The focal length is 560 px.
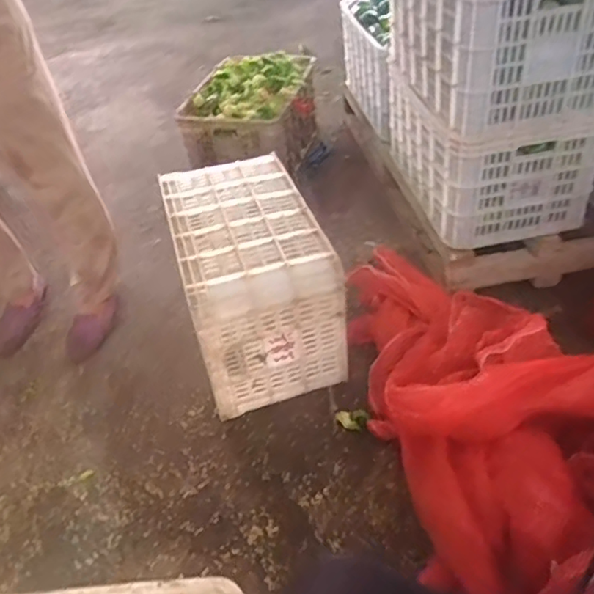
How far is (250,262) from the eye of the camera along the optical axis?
101.6cm

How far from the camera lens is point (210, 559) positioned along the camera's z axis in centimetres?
97.2

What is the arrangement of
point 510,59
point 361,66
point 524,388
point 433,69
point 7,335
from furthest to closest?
point 361,66
point 7,335
point 433,69
point 510,59
point 524,388

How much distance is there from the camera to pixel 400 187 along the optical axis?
1.586 m

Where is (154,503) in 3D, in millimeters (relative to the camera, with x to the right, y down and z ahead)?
(-264, 381, 1060)

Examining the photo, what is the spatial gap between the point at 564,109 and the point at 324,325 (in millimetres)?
661

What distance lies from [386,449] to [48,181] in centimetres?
87.4

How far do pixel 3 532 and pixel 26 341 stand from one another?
1.682 feet

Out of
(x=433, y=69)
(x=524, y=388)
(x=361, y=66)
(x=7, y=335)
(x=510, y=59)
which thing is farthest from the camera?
(x=361, y=66)

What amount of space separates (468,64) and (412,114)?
302 millimetres

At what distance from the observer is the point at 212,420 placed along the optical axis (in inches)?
46.29

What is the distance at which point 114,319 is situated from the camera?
1.416 metres

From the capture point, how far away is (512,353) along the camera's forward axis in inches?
42.22

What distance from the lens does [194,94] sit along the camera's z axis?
177.5 cm

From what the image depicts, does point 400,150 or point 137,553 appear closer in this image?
point 137,553

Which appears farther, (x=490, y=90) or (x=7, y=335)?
(x=7, y=335)

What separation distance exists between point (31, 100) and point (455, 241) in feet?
3.024

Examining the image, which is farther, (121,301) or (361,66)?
(361,66)

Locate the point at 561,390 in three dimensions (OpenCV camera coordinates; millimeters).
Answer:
(426, 150, 908)

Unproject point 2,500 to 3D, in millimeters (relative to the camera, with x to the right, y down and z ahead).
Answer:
(-559, 385, 1091)

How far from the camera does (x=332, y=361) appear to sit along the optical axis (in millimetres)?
1164

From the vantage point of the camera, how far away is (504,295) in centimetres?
133.7

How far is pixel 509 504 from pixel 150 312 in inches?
35.38
